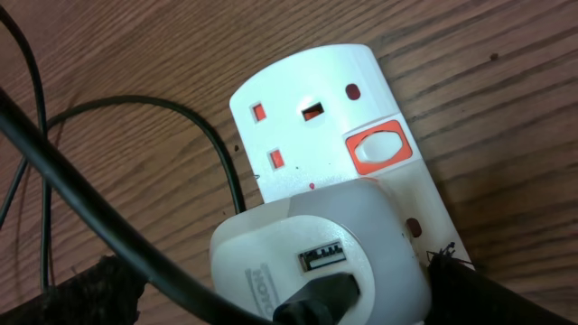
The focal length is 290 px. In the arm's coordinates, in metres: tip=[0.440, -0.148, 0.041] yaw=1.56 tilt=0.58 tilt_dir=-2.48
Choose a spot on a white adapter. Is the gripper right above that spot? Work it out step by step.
White adapter: at (316, 253)
Going straight down, the gripper lands at: (285, 268)
Gap right in the image ≈ 0.013 m
Gap up in the image ≈ 0.009 m
Image right, in the arm's axes = (cos(yaw), sin(yaw)) = (cos(1.56), sin(1.56)) = (0.011, 1.000)
Image up, in the arm's axes = (-sin(yaw), cos(yaw)) = (-1.000, 0.011)
Move = gap right × image right + gap up × image up = 0.013 × (0.011, 1.000) + 0.009 × (-1.000, 0.011) = (-0.009, 0.013) m
New position = tip + move = (0.440, -0.148) + (-0.009, 0.013) = (0.431, -0.135) m
Length of the move = √((-0.009)² + 0.013²) = 0.016 m
Lined up (within 0.02 m)? 0.016 < 0.02, so yes
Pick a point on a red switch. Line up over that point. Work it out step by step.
Red switch: at (377, 150)
Going straight down, the gripper lands at: (285, 268)
Gap right in the image ≈ 0.027 m
Gap up in the image ≈ 0.039 m
Image right, in the arm's axes = (cos(yaw), sin(yaw)) = (cos(1.56), sin(1.56)) = (0.011, 1.000)
Image up, in the arm's axes = (-sin(yaw), cos(yaw)) = (-1.000, 0.011)
Move = gap right × image right + gap up × image up = 0.027 × (0.011, 1.000) + 0.039 × (-1.000, 0.011) = (-0.039, 0.027) m
New position = tip + move = (0.440, -0.148) + (-0.039, 0.027) = (0.401, -0.121) m
Length of the move = √((-0.039)² + 0.027²) = 0.047 m
Lined up before the move (within 0.02 m)? 0.047 ≥ 0.02, so no
